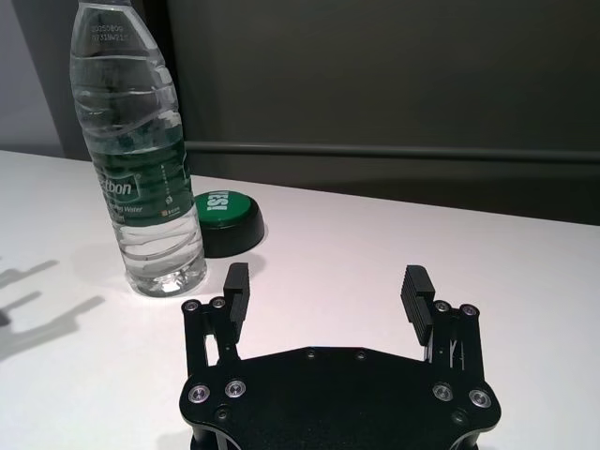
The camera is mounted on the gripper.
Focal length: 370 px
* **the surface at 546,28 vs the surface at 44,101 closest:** the surface at 44,101
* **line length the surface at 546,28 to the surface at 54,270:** 91 centimeters
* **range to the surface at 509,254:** 35 centimeters
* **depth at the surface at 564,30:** 72 centimeters
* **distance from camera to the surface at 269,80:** 85 centimeters
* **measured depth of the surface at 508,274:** 32 centimeters
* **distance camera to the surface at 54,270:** 33 centimeters
